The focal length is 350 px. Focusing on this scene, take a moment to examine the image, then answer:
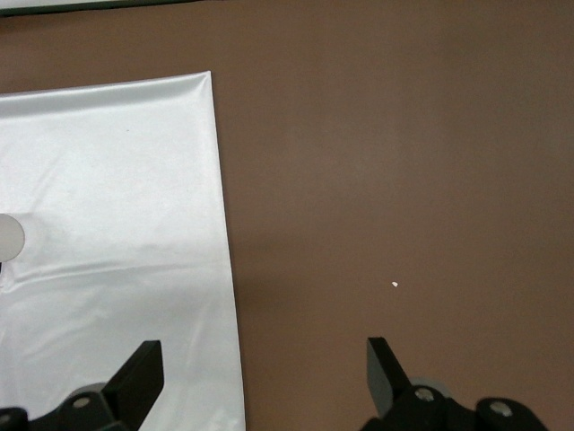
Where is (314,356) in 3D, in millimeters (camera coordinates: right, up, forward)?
(47, -260, 643)

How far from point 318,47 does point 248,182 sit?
269 millimetres

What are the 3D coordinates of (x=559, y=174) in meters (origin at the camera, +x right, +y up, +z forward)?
(0.486, 0.076, 0.619)

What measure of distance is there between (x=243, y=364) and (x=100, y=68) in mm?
595

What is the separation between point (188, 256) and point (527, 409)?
589 mm

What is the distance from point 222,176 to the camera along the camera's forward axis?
62.4 cm

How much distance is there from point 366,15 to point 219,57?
269 mm

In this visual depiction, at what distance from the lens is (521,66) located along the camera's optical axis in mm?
609

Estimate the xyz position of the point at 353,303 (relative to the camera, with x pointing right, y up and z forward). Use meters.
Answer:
(0.118, -0.158, 0.636)

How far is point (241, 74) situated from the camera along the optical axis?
2.011 ft

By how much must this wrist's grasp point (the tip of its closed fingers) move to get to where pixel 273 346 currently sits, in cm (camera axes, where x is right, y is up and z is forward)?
(-1.7, -18.0, 47.9)

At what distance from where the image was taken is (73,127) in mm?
616

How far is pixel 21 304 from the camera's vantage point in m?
0.637

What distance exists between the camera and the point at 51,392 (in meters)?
0.648

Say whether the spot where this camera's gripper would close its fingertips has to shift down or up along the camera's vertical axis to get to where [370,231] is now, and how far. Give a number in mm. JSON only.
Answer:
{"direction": "up", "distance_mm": 34}

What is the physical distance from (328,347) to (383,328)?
4.21 inches

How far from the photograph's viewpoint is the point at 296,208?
0.627 m

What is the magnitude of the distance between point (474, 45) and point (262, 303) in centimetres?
59.6

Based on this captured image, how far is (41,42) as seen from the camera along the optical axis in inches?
24.07

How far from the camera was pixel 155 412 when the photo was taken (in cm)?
64.9

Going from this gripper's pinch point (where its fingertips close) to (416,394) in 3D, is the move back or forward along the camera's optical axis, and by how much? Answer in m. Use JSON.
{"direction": "back", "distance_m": 0.059}

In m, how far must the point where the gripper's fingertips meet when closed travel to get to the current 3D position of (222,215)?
0.478
